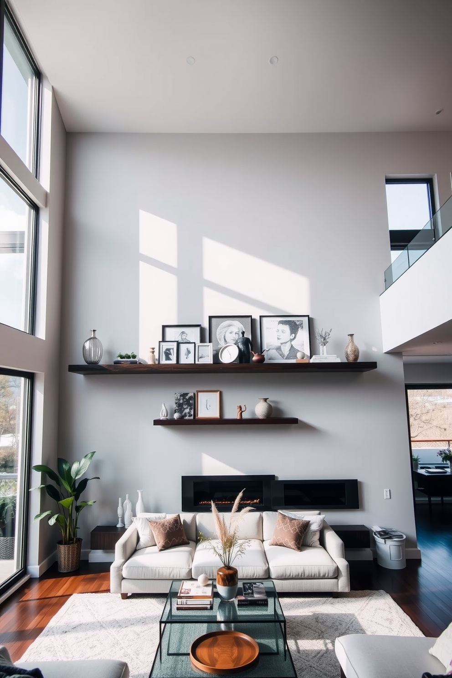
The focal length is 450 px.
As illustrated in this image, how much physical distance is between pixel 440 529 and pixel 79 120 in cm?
720

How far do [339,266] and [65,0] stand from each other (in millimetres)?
3891

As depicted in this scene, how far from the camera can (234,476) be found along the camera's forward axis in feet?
17.2

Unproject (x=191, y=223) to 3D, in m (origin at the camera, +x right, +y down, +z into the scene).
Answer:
(-0.43, -1.44, 5.63)

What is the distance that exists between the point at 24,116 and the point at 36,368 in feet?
8.77

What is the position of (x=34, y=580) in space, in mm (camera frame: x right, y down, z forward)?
(-1923, 2428, 4531)

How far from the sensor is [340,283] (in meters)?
5.56

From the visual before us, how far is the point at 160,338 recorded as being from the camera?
543cm

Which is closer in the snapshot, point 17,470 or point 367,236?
point 17,470

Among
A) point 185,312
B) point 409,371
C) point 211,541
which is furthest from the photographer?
point 409,371

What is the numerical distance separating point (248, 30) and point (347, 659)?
5156mm

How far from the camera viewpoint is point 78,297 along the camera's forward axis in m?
5.50

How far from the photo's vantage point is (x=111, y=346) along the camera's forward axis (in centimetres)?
543

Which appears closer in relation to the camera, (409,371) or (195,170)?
(195,170)

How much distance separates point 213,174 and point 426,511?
20.2 feet

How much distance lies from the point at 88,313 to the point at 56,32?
2.90 metres

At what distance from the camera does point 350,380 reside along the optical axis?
5.40 meters

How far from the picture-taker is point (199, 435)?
5.28 metres

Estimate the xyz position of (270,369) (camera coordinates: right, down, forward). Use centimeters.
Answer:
(50, 34, 505)

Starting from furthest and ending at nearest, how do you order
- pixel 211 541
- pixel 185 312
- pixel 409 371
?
pixel 409 371 → pixel 185 312 → pixel 211 541

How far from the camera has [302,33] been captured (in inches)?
175

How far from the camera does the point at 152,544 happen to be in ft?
14.9

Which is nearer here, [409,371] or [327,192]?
[327,192]
